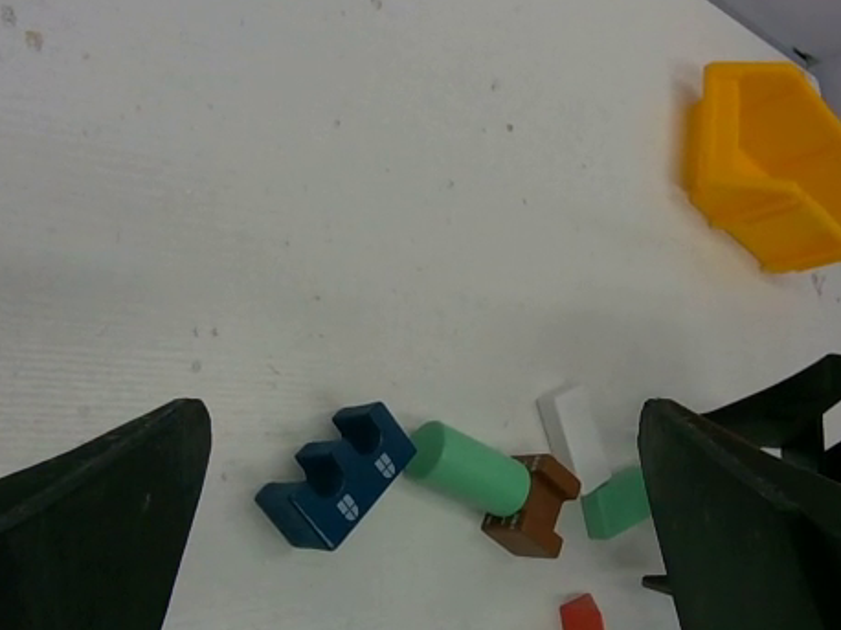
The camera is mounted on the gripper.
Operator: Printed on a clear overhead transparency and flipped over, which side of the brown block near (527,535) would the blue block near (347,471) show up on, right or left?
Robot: right
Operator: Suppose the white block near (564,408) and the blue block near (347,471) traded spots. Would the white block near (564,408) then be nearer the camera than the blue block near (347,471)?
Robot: yes
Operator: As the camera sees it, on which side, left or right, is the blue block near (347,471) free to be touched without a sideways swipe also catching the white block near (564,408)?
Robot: left
